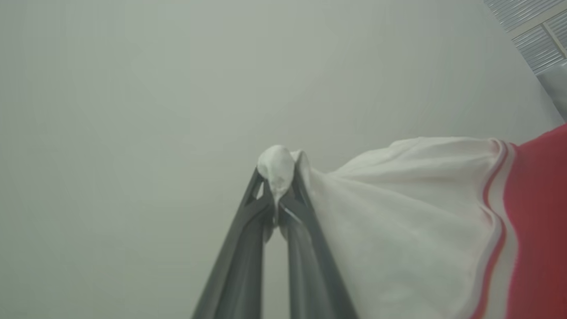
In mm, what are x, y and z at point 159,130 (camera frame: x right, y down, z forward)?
(-278, -66, 559)

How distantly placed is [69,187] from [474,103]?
3.347 feet

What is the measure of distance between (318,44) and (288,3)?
139 millimetres

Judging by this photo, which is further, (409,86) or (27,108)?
(409,86)

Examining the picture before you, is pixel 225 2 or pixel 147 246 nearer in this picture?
pixel 147 246

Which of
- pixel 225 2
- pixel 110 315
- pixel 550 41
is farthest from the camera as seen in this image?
pixel 550 41

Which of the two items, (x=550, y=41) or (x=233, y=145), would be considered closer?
(x=233, y=145)

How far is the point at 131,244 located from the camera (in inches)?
20.48

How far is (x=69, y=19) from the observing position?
0.548m

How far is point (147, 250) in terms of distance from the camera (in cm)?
52.2

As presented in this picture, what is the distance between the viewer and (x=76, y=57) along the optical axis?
1.785 feet

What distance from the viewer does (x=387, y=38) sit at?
0.661 meters

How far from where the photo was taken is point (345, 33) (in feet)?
2.123

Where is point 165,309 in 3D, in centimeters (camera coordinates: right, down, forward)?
(-23.4, 29.7, 50.3)

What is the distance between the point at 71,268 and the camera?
49.4 cm

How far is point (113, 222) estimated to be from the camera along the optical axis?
0.523 m

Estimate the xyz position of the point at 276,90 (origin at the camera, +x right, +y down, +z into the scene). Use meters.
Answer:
(-0.017, -0.169, 0.600)

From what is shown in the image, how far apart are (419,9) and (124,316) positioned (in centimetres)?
104.7

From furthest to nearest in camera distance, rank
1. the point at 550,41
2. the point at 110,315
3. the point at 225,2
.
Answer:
the point at 550,41 → the point at 225,2 → the point at 110,315

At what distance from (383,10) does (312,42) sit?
0.781 ft

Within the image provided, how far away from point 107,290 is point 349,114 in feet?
2.109

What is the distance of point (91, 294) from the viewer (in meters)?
0.489

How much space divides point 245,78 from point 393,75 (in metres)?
0.390
